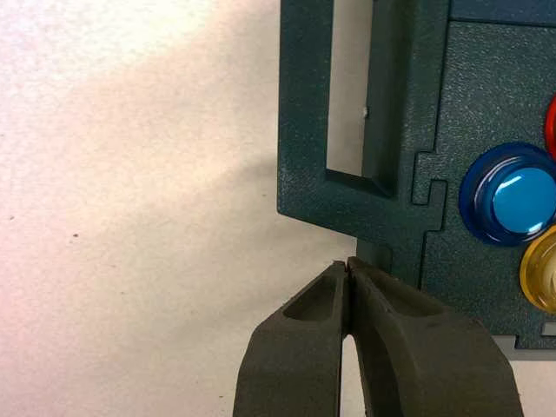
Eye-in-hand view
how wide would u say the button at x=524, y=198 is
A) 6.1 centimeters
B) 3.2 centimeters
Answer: B) 3.2 centimeters
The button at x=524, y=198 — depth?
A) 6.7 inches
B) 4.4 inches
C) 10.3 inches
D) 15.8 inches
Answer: B) 4.4 inches
